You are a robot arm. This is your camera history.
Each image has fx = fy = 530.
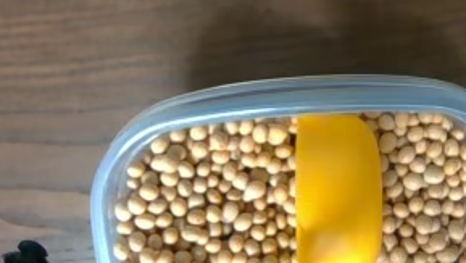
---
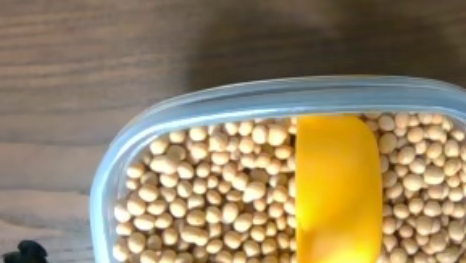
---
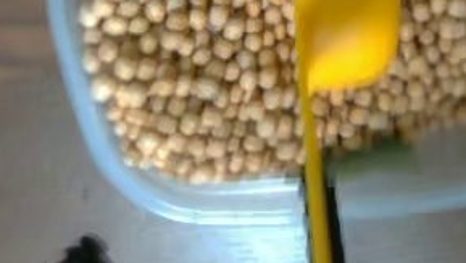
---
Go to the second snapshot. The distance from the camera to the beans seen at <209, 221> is 0.21 m.
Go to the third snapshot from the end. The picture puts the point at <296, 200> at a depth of 0.21 m.
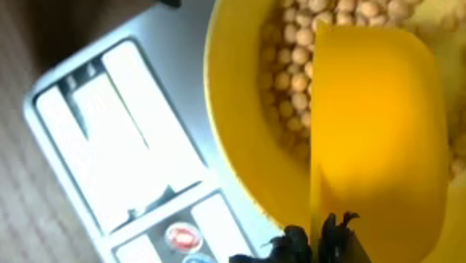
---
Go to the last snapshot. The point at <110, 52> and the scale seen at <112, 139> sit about 0.04 m from each other.
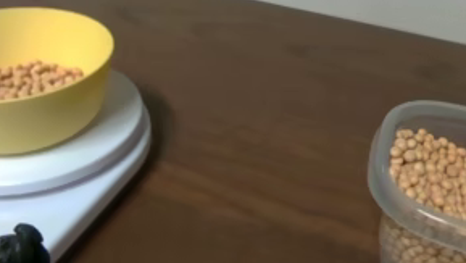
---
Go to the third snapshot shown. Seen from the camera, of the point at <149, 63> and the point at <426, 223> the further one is the point at <426, 223>.
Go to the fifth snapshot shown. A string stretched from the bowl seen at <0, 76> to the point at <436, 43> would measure 0.43 m.
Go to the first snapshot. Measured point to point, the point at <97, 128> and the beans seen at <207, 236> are 0.10 m apart.
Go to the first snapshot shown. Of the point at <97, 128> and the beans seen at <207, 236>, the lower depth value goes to the beans seen at <207, 236>.
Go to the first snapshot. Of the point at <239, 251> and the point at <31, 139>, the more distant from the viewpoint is the point at <31, 139>.
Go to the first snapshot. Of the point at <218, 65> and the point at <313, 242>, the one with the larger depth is the point at <218, 65>.
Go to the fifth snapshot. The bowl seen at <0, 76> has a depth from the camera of 0.36 m.
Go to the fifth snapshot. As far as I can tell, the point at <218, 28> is 0.55 m from the camera.
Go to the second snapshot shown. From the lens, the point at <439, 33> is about 0.23 m away.
